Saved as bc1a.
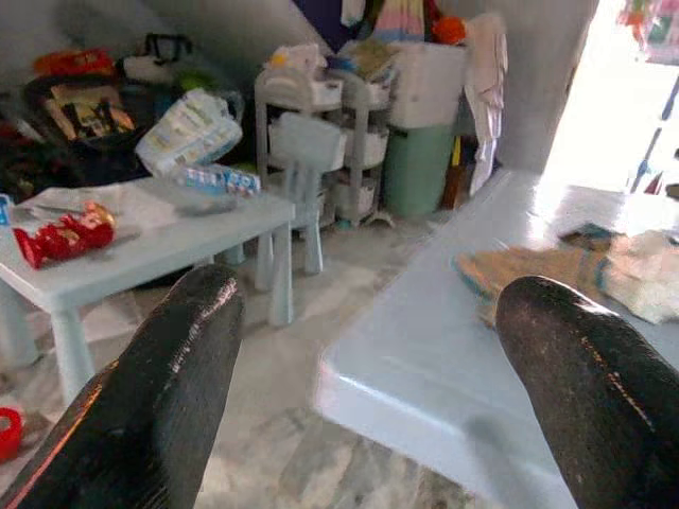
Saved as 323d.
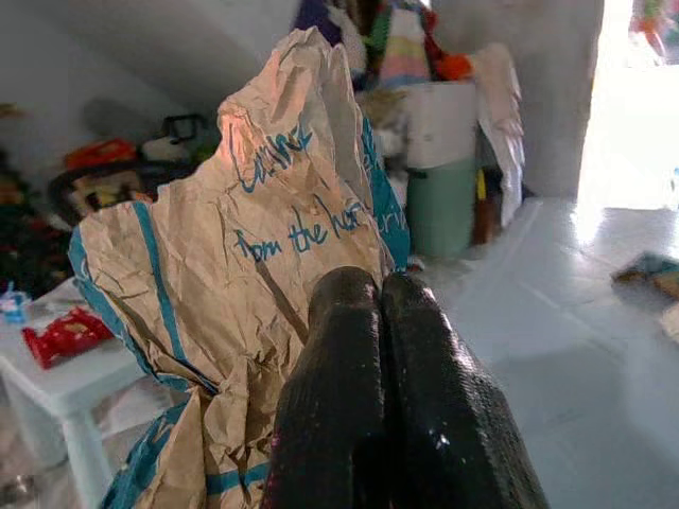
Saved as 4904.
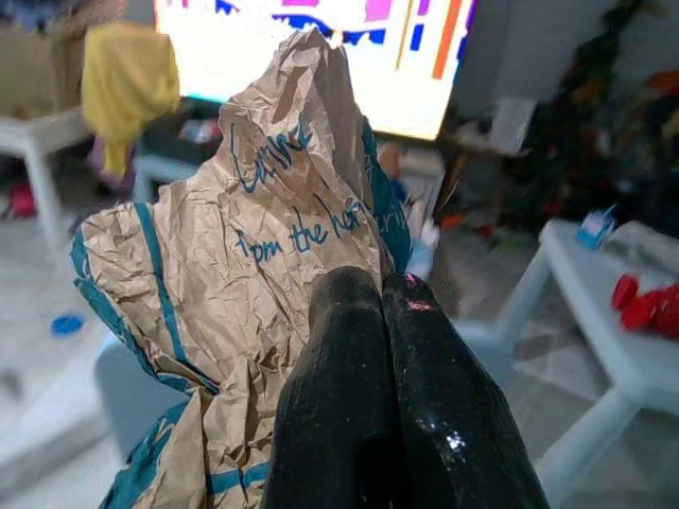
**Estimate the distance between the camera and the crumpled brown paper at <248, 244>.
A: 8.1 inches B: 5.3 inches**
B

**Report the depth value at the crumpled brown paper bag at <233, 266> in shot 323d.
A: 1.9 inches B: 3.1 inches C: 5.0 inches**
C

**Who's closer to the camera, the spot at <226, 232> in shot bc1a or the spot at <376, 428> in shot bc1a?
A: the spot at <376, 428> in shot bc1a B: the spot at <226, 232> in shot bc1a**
A

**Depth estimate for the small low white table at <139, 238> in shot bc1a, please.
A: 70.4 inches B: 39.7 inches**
B

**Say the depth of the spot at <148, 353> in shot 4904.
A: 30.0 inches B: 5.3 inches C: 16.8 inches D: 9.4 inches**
B

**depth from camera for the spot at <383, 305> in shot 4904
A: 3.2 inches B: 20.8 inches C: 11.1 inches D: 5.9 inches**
A

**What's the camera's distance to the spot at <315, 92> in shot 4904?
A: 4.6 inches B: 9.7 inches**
A

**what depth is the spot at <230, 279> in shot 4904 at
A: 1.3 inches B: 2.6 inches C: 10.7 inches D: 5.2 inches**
D

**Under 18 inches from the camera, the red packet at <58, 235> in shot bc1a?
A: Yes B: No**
B

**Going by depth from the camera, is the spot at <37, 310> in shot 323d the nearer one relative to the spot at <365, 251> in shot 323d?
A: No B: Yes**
A

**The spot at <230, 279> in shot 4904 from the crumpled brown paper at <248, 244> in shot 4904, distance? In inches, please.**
0.5 inches

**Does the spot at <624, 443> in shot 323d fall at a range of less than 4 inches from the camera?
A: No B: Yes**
A

